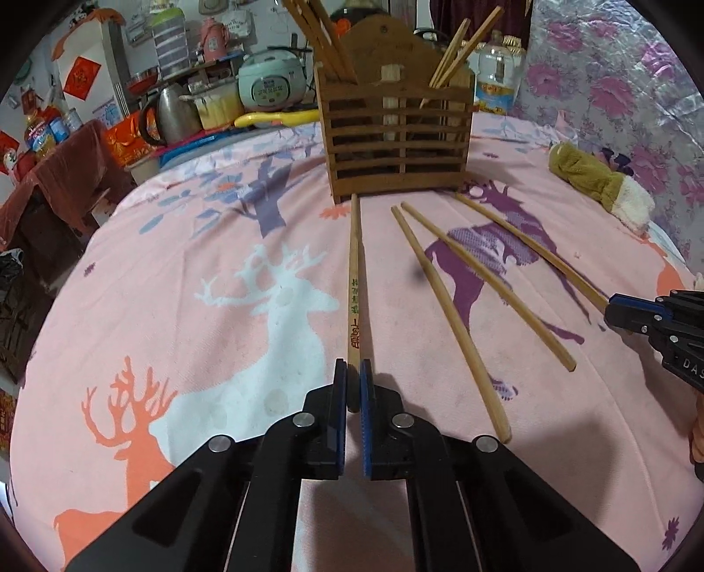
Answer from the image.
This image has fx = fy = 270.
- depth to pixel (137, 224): 280 millimeters.
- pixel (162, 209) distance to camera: 293 millimeters.
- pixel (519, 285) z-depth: 169 millimeters.
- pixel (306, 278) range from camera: 182 millimeters.
